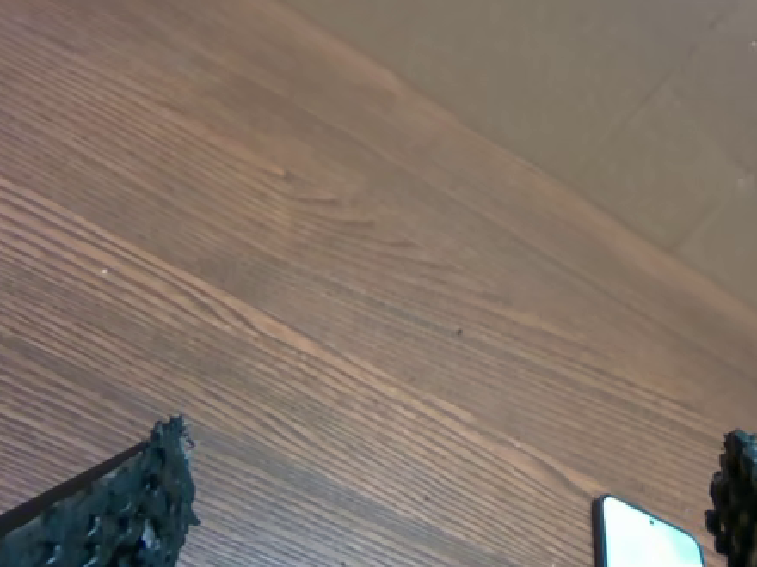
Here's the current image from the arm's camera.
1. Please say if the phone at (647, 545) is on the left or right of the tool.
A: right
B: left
A
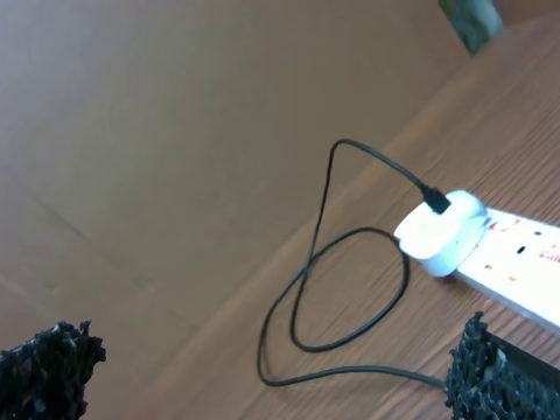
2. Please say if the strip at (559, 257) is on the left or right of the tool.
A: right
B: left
A
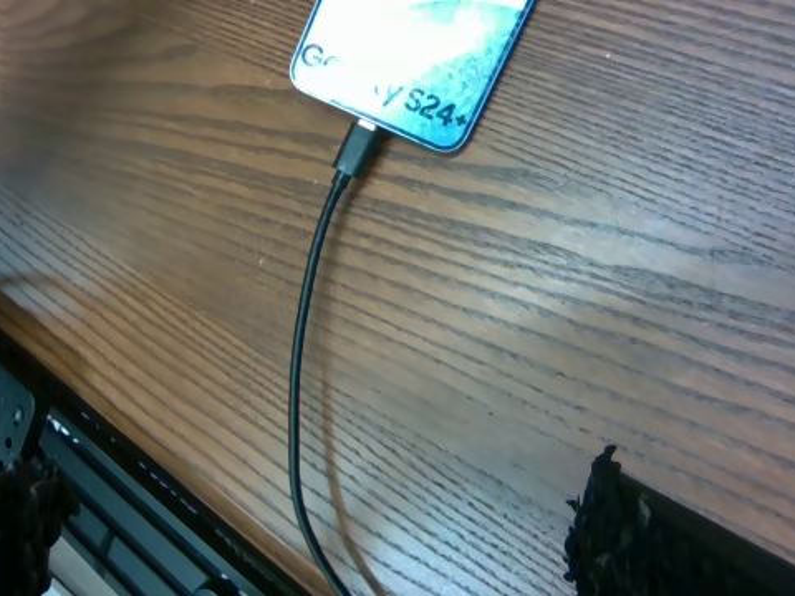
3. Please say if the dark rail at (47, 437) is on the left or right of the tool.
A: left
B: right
A
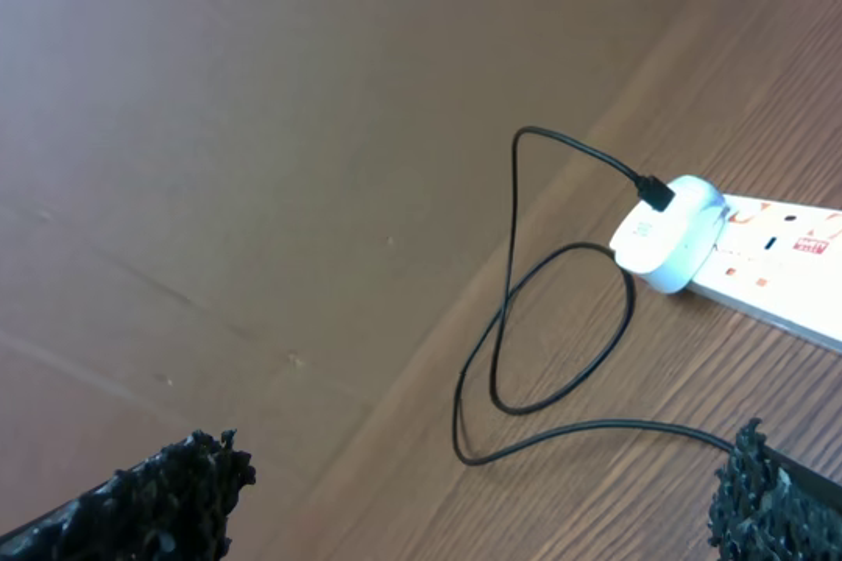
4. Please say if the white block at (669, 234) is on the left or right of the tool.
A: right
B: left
A
